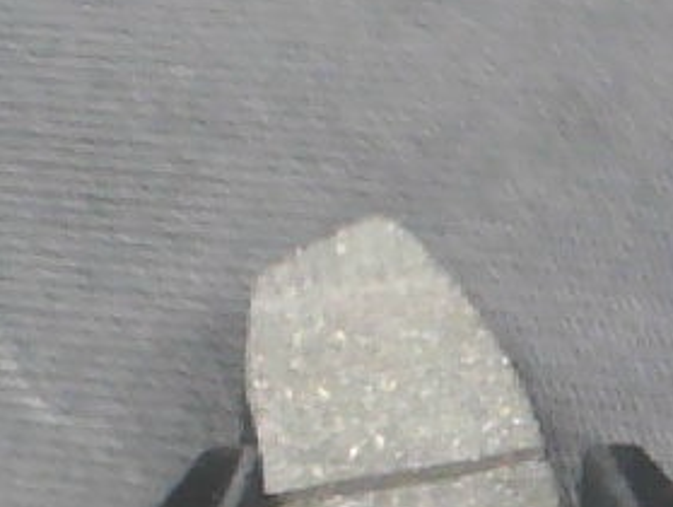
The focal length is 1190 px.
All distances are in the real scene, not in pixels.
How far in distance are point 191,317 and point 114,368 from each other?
1.4cm

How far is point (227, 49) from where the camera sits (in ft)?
0.649

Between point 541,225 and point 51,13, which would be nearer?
point 541,225

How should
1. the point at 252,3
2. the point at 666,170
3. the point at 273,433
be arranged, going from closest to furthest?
1. the point at 273,433
2. the point at 666,170
3. the point at 252,3

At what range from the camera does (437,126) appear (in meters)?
0.188

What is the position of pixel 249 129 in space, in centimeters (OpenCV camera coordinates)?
(-1.4, -2.0, 19.3)

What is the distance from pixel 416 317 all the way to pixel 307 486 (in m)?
0.029

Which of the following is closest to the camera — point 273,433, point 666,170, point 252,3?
point 273,433

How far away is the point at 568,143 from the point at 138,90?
0.071 m

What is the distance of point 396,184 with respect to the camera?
18.6 centimetres

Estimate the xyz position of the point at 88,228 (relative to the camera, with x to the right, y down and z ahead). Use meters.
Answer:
(-0.040, -0.004, 0.194)

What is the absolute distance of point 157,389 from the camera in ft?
0.606

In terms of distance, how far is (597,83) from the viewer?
18.5 cm

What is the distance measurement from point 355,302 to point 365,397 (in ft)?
0.043

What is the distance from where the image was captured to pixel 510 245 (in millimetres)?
180

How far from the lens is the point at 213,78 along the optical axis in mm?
197

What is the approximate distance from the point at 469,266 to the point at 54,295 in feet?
0.215

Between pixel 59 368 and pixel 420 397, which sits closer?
pixel 420 397

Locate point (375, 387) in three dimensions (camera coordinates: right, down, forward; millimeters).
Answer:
(5, 16, 142)

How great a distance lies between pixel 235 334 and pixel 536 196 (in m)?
0.051

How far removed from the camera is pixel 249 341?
0.147 meters

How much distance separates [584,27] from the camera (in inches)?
7.39

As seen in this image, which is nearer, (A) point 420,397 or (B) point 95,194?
(A) point 420,397
